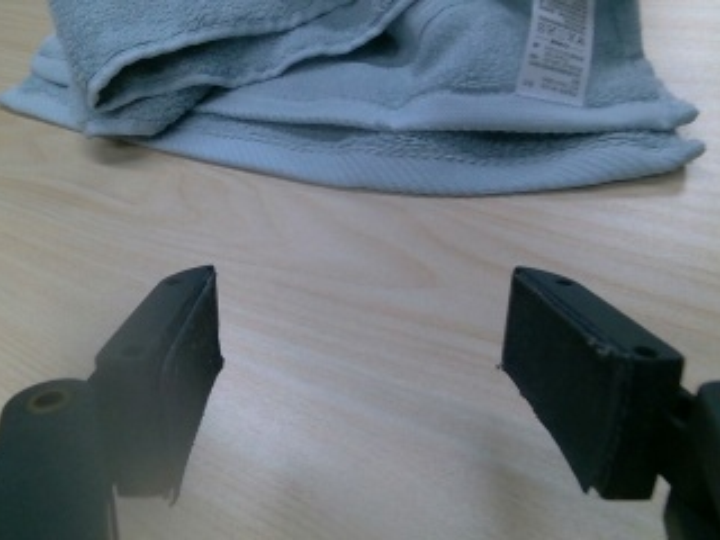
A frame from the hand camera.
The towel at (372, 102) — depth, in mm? It's about 200 mm away.
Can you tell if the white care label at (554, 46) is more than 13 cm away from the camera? Yes.
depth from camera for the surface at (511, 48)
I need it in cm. 18.1 cm from the camera.
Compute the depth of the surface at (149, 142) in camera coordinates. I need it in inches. Around 8.8 in.
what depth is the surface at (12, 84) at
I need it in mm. The camera is 283 mm from the surface at (12, 84).
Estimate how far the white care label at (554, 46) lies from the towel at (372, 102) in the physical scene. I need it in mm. I'd say 69 mm.
